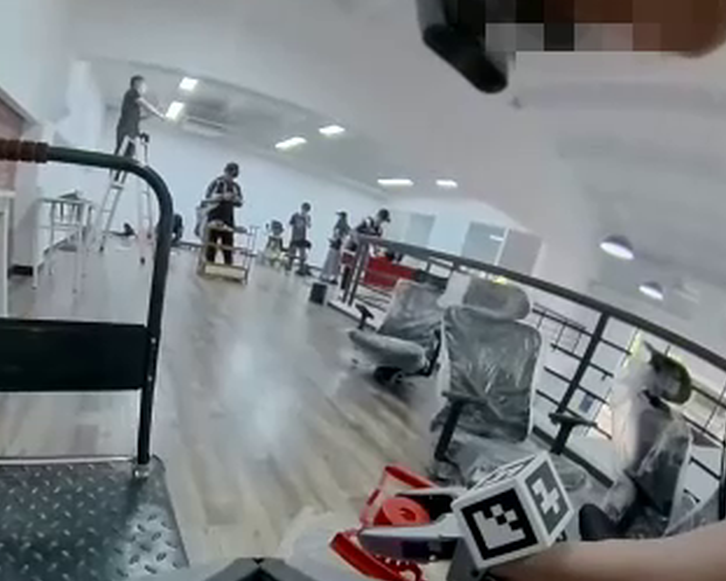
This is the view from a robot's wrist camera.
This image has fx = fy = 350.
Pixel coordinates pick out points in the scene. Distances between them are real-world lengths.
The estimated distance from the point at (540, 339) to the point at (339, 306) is 301 cm.
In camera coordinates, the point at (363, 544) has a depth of 31 cm.
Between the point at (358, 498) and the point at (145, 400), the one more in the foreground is the point at (145, 400).
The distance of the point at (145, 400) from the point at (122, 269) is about 382 cm.
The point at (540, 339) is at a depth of 175 cm.
